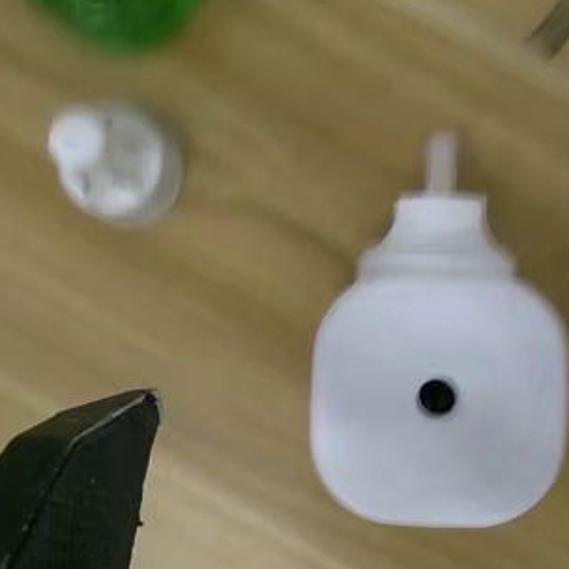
<question>With pixel columns counted from the left edge, is the white cap at 116,160's column minus the centre column positive or negative?</question>
<answer>negative</answer>
<question>If we cropped this photo down to only its left half, would the white cap at 116,160 still be in it?</question>
<answer>yes</answer>
